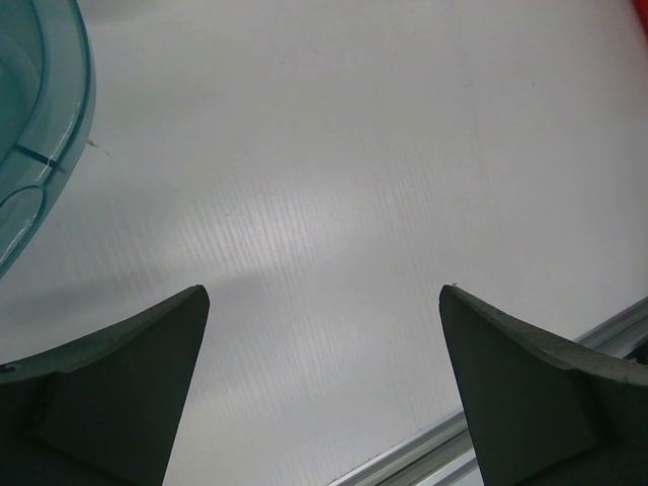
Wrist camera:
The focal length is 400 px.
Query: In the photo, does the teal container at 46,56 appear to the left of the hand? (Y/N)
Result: Y.
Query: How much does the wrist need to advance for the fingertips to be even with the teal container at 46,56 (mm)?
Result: 74 mm along the approach axis.
